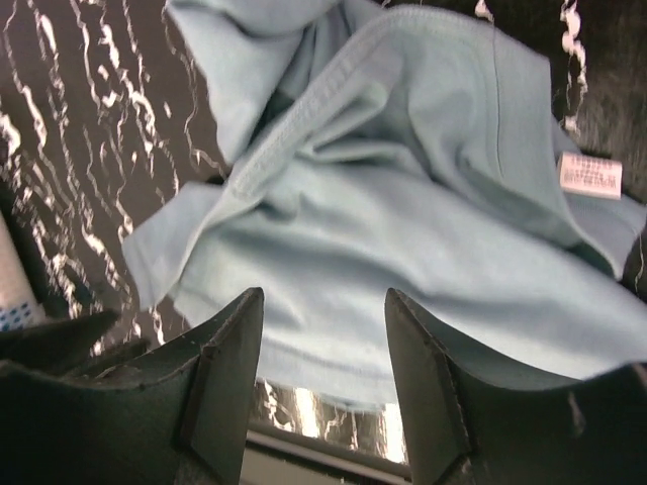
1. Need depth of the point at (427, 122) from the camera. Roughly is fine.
Around 20 cm.
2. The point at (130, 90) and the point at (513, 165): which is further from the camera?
The point at (130, 90).
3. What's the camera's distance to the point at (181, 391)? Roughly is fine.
Around 7 cm.
